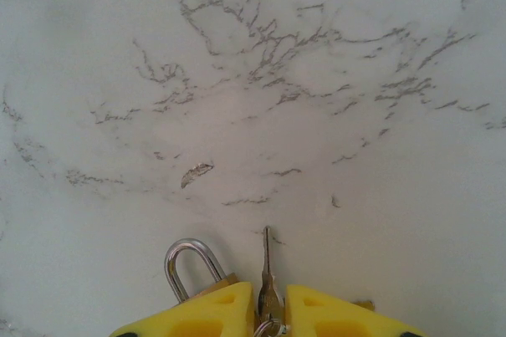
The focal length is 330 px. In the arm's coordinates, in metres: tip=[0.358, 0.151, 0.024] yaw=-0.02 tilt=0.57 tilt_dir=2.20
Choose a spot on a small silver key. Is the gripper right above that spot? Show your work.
Small silver key: pixel (267, 275)
Where the gripper would land: (279, 291)
Gap right in the image ≈ -0.004 m
Gap up in the image ≈ 0.005 m
Image right, in the arm's axes = (cos(yaw), sin(yaw)) = (cos(-0.02), sin(-0.02)) = (1.000, -0.020)
Image up, in the arm's axes = (-sin(yaw), cos(yaw)) = (0.020, 1.000)
Move = gap right · image right + gap up · image up = -0.004 · (1.000, -0.020) + 0.005 · (0.020, 1.000) = (-0.004, 0.005) m
New position = tip + move = (0.358, 0.151) + (-0.004, 0.005) = (0.354, 0.156) m
Length of the move = √((-0.004)² + 0.005²) = 0.006 m
Lined up (within 0.02 m)? 0.006 < 0.02, so yes
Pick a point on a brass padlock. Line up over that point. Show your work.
Brass padlock: pixel (191, 264)
Where the gripper would land: (279, 291)
Gap right in the image ≈ -0.034 m
Gap up in the image ≈ 0.004 m
Image right, in the arm's axes = (cos(yaw), sin(yaw)) = (cos(-0.02), sin(-0.02)) = (1.000, -0.020)
Image up, in the arm's axes = (-sin(yaw), cos(yaw)) = (0.020, 1.000)
Move = gap right · image right + gap up · image up = -0.034 · (1.000, -0.020) + 0.004 · (0.020, 1.000) = (-0.034, 0.005) m
New position = tip + move = (0.358, 0.151) + (-0.034, 0.005) = (0.324, 0.156) m
Length of the move = √((-0.034)² + 0.005²) = 0.034 m
Lined up before moving (within 0.02 m)? 0.034 ≥ 0.02, so no
